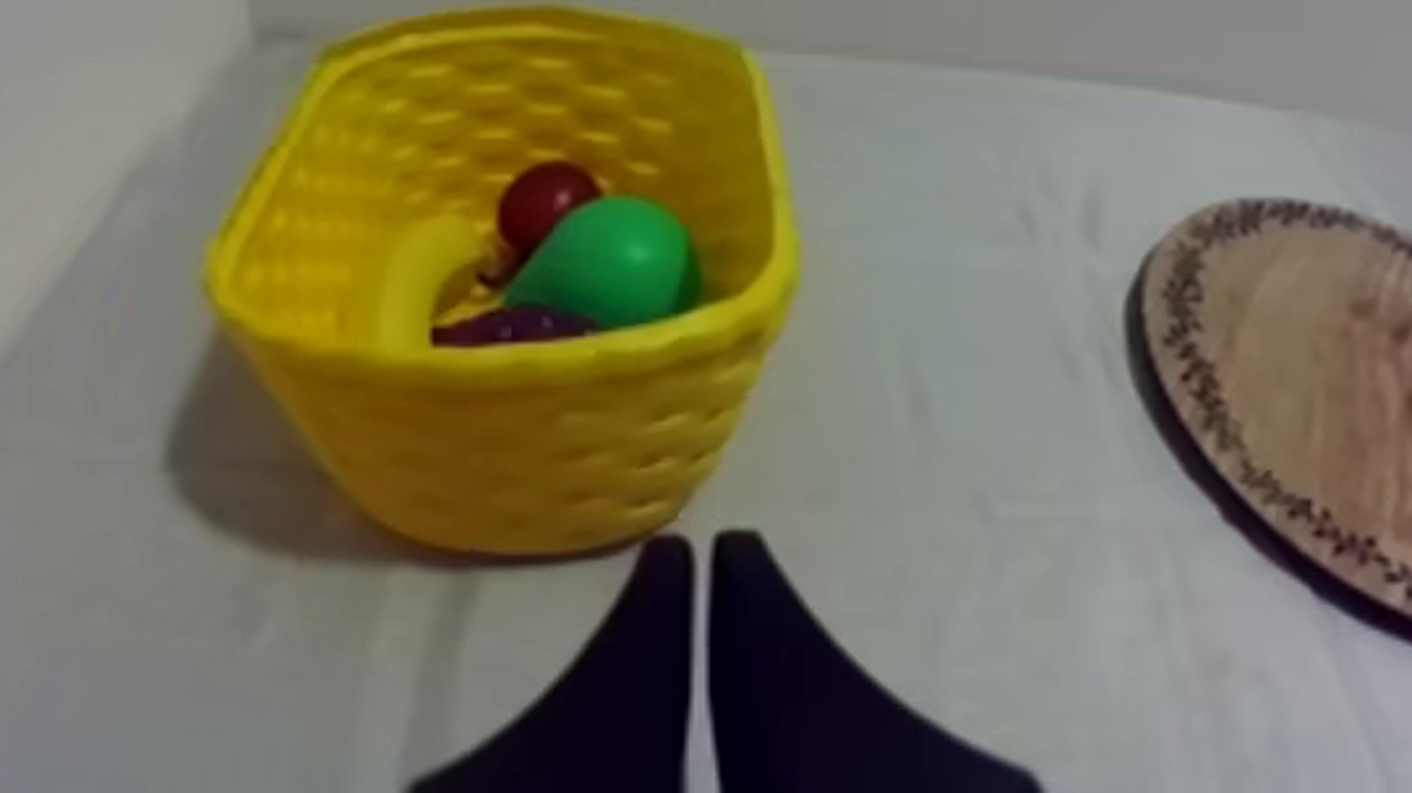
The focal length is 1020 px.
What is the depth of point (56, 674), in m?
0.299
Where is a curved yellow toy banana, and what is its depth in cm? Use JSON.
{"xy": [426, 277], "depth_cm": 44.5}
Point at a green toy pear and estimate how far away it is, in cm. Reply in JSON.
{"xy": [612, 262], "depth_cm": 37.8}
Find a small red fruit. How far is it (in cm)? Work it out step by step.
Location: (544, 204)
Opposite edges: (502, 233), (580, 167)
Apparent size = √((580 - 502)² + (233 - 167)²) = 102 px
Actual size ≈ 4.6 cm
Distance from the camera = focal length · actual size / apparent size = 1020 · 4.6 / 102 = 46.0 cm
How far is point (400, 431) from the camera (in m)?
0.285
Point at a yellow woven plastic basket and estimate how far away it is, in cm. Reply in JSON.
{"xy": [510, 416], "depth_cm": 28.1}
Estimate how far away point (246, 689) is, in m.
0.301
